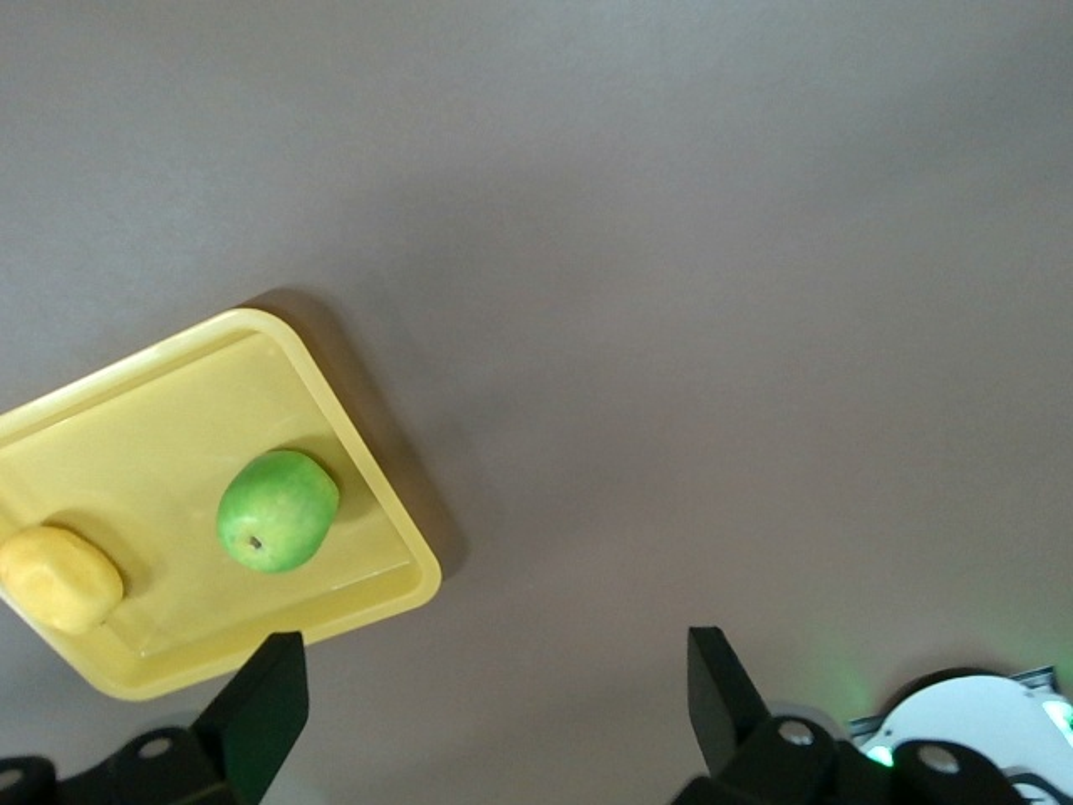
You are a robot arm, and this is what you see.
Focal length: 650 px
Suppose an object were set at the exact midpoint of the potato and the apple. Would it show up right of the potato in the image?
Answer:
yes
If you cut the photo vertically between the apple and the potato, would the potato be on the left-hand piece?
Answer:
yes
